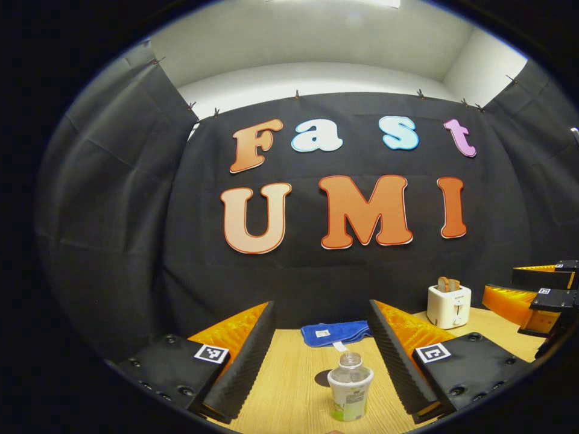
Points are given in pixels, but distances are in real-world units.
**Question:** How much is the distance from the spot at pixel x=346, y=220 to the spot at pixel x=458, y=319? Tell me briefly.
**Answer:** About 59.7 cm, straight-line.

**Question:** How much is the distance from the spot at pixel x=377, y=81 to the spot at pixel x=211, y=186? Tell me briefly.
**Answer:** About 142.5 cm, straight-line.

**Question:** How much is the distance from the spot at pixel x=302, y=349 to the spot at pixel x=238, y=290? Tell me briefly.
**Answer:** About 34.9 cm, straight-line.

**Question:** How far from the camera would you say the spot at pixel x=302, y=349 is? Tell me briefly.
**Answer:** 47.7 cm, roughly.

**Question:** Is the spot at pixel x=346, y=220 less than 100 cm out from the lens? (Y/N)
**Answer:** Y

